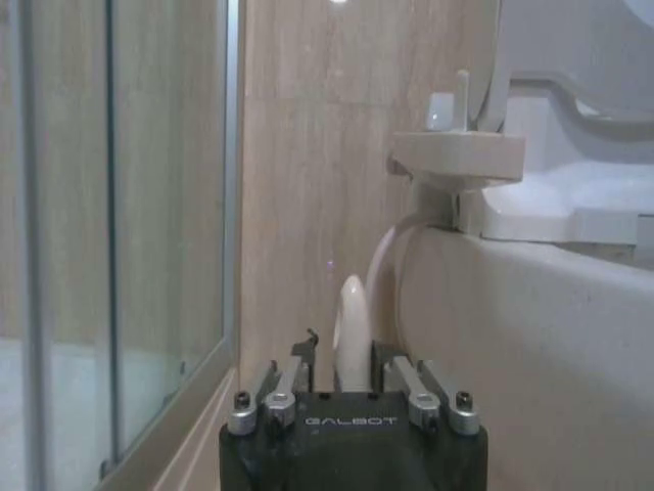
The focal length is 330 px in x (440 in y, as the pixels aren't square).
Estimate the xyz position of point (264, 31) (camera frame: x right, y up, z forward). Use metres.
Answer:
(-0.132, 0.339, 0.683)

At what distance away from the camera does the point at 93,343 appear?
1.133ft

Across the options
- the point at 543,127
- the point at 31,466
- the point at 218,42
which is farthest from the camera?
the point at 218,42

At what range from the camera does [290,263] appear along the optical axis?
68.9cm

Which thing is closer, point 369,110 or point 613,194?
point 613,194

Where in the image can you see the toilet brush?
(349,331)

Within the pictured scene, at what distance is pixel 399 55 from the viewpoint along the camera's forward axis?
26.51 inches

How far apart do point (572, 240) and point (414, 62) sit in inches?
16.95

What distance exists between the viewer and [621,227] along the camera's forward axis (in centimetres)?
35.5

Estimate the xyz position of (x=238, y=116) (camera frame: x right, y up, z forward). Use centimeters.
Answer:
(-18.3, 20.5, 67.5)

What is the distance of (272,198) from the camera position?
0.687 meters

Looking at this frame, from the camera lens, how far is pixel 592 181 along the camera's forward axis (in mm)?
389

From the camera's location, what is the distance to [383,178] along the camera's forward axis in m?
0.679

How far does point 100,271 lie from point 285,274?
0.374 metres

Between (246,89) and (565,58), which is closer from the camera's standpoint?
(565,58)

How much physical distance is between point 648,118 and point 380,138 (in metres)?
0.401

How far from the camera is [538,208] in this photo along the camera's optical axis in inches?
13.92

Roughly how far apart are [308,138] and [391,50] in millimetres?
218
